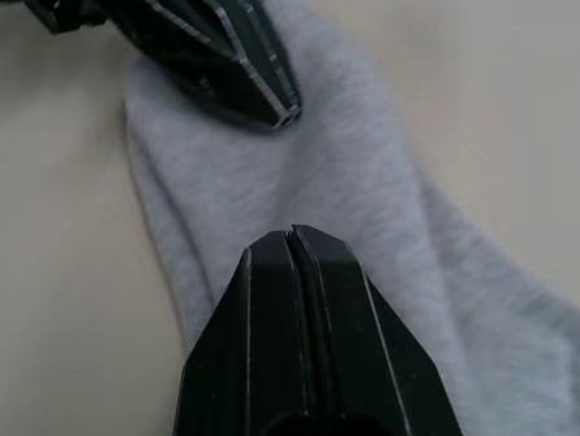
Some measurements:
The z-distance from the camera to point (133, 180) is 5.6 in.
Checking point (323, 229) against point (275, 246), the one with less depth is point (275, 246).
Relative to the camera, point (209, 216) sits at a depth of 4.8 in.
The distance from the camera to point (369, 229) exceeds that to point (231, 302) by 1.5 in.
